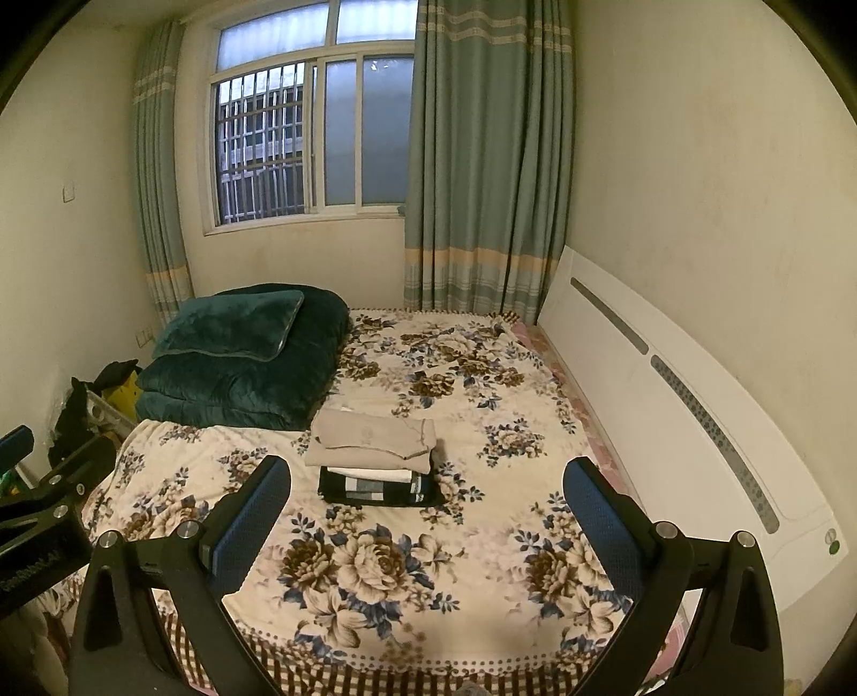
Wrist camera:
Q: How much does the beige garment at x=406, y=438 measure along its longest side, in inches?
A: 13.0
